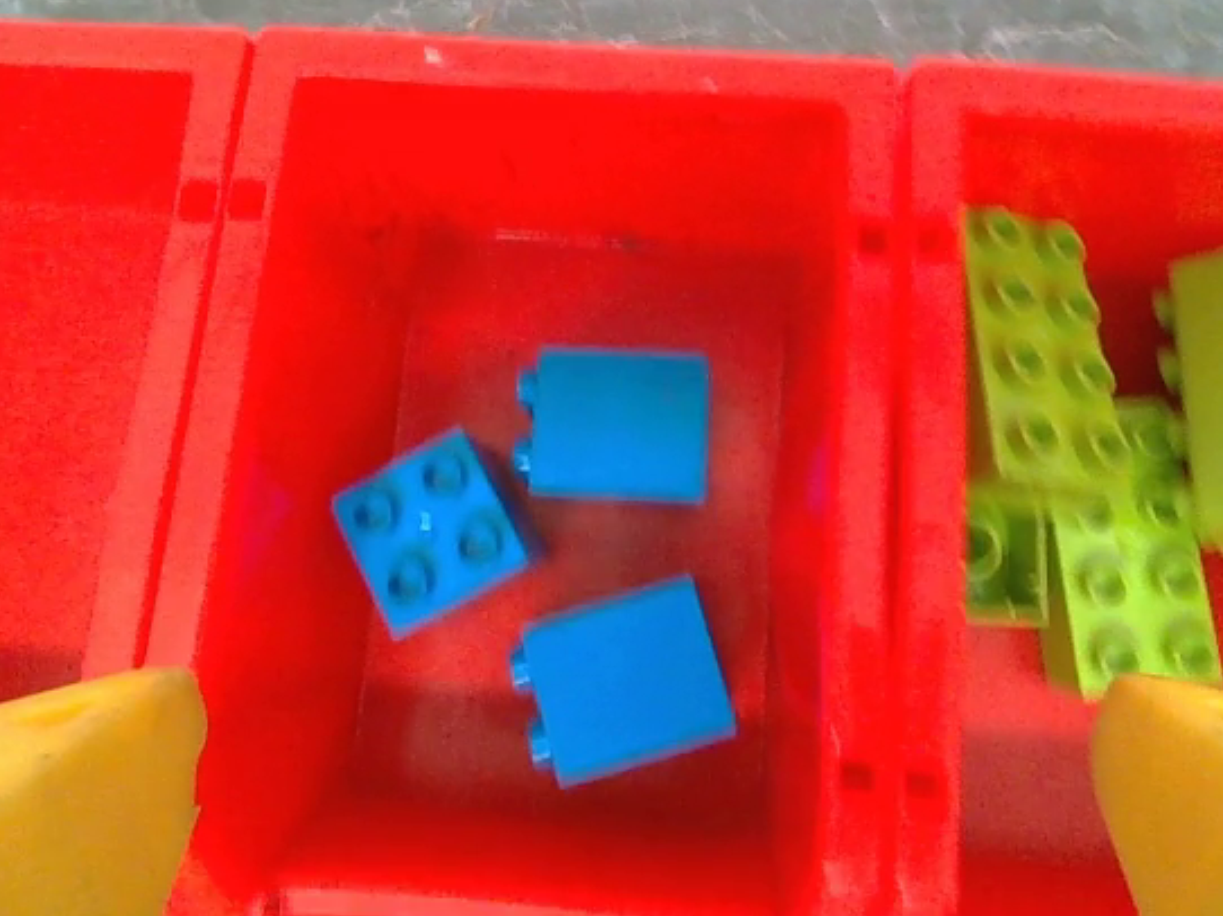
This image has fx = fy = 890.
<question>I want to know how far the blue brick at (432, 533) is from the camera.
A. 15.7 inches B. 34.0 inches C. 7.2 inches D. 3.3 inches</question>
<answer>C</answer>
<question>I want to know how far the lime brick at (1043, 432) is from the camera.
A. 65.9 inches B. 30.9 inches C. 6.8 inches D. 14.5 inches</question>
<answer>C</answer>
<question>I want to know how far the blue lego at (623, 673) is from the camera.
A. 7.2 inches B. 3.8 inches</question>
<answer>A</answer>
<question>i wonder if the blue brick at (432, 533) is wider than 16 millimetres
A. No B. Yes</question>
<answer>B</answer>
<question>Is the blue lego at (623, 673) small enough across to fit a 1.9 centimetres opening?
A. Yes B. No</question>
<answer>B</answer>
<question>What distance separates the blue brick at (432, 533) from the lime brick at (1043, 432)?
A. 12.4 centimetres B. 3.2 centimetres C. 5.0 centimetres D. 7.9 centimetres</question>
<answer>A</answer>
